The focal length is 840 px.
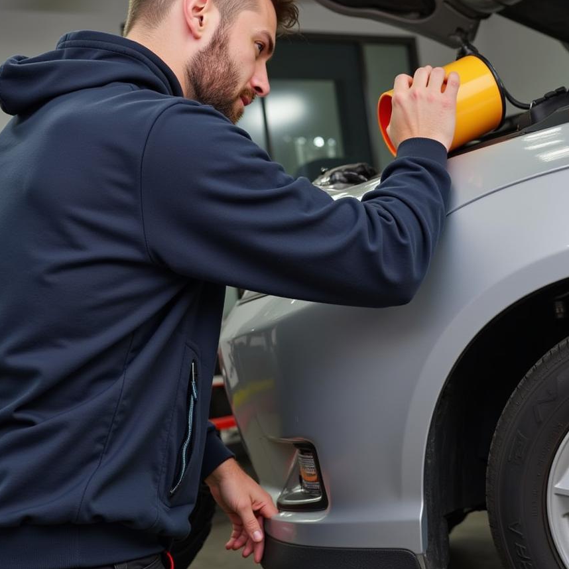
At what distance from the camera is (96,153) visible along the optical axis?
3.93 ft

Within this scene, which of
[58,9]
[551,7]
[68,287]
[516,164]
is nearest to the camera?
[68,287]

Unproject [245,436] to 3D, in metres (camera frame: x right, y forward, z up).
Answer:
(-0.09, 1.96, -0.35)

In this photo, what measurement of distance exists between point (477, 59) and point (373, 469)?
80 cm

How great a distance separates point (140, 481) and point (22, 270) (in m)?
0.35

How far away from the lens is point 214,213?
1.19 meters

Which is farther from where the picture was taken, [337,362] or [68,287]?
[337,362]

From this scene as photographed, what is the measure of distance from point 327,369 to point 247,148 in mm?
540

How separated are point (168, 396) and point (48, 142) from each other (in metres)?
0.42

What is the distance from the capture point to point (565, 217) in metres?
1.32

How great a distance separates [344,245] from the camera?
1.22 meters

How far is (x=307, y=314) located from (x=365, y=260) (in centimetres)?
41

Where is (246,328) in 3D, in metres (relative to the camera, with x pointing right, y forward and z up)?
(-0.08, 1.85, -0.10)

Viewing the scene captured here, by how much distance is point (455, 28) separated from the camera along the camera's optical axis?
2.34 m

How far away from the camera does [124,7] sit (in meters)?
7.51

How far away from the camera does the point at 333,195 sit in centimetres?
182

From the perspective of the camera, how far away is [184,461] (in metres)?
1.32

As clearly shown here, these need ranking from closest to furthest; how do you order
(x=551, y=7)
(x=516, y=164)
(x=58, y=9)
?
(x=516, y=164) < (x=551, y=7) < (x=58, y=9)

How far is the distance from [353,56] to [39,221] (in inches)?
311

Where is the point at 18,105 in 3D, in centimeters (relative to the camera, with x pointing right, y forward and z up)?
(-42, 134, 29)

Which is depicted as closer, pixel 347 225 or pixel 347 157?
pixel 347 225

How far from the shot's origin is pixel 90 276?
1.21 m

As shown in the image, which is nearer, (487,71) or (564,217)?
(564,217)
